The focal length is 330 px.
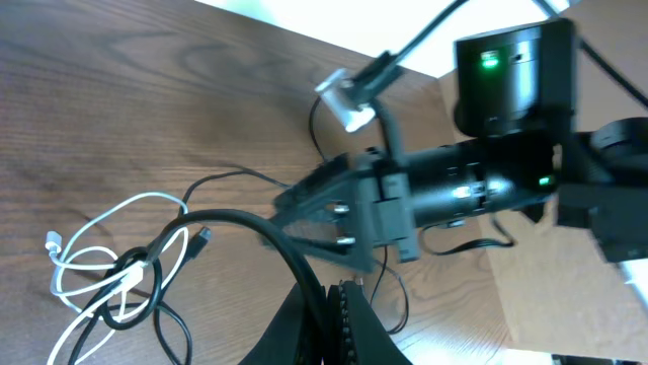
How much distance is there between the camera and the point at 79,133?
13.72 inches

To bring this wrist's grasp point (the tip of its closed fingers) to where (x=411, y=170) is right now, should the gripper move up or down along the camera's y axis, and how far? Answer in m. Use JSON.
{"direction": "up", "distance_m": 0.042}

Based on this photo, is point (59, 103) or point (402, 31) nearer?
point (59, 103)

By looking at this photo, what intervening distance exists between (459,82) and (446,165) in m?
0.056

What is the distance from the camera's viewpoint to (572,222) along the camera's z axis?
0.643ft

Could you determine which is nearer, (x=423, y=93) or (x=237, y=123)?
(x=237, y=123)

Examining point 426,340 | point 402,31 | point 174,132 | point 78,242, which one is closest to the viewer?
point 78,242

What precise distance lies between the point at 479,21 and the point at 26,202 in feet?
2.872

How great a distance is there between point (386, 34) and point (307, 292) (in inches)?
29.20

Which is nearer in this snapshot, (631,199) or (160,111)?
(631,199)

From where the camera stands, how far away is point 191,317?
1.238ft

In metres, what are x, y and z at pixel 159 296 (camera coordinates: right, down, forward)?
(-0.180, 0.122, 0.352)

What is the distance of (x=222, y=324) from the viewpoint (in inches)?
15.68

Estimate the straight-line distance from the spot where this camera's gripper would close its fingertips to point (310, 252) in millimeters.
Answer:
122

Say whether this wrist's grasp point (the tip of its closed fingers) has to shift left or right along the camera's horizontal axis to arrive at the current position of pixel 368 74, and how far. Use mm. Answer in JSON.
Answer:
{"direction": "right", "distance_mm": 28}

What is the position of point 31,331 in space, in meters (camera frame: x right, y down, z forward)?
(-0.259, 0.130, 0.287)

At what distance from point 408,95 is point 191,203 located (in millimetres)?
649

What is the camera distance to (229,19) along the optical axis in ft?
1.725

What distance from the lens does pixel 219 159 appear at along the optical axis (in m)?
0.452

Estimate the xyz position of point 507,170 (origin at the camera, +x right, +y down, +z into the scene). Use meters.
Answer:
(0.122, -0.008, 0.221)

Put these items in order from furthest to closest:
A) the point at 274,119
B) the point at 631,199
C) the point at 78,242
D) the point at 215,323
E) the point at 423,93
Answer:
the point at 423,93 → the point at 274,119 → the point at 215,323 → the point at 78,242 → the point at 631,199

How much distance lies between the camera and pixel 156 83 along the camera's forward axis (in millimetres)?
420

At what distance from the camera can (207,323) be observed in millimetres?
387

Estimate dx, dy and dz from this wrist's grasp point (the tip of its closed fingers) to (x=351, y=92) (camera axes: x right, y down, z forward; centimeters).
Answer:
(1.8, -9.3, 12.0)

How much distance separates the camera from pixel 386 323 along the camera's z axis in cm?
59.2

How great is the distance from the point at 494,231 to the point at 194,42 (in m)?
0.880

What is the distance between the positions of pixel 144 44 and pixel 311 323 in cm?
46.6
